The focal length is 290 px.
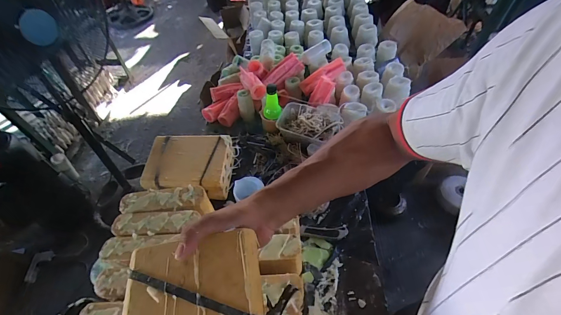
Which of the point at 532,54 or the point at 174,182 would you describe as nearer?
the point at 532,54

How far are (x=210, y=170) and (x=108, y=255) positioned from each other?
304mm

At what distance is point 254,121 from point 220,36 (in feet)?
5.199

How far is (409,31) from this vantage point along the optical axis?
4.074 feet

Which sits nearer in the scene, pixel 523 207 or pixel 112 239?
pixel 523 207

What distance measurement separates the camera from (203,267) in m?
0.346

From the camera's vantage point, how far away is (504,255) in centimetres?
21.2

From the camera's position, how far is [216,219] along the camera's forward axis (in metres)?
0.365

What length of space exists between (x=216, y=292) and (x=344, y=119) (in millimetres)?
667

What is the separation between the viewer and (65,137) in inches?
86.39

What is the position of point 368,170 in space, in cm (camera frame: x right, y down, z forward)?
(12.9, 1.9, 42.3)

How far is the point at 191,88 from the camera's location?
269.1 cm

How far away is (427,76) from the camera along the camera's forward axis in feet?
4.868

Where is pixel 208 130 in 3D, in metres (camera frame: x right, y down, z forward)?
(-0.259, -0.095, 1.026)

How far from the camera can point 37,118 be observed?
2.212 m

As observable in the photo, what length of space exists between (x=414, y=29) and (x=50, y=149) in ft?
7.371

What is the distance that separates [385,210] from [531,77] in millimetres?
1309

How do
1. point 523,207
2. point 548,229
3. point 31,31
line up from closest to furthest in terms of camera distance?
point 548,229, point 523,207, point 31,31

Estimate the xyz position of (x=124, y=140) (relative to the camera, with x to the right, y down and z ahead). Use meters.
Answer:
(-1.239, -0.133, 2.275)

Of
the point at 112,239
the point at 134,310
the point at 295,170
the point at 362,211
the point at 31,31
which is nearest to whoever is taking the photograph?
the point at 134,310

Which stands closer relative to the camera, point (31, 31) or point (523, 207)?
point (523, 207)

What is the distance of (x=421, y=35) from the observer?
4.144ft

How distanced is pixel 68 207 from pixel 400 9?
1.993m
